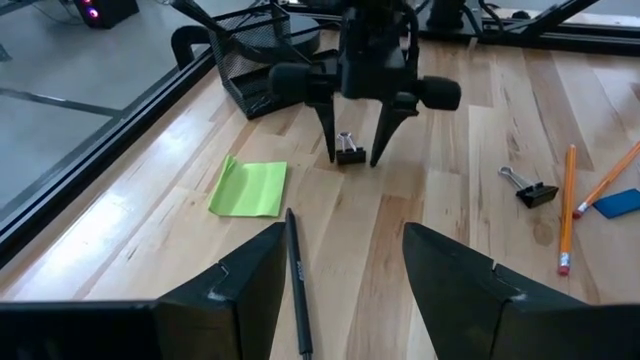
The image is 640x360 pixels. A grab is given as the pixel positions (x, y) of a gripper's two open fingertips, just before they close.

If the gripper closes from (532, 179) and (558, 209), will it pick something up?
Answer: Yes

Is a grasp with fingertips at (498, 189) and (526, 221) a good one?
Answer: No

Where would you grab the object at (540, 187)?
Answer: [[522, 182], [550, 210]]

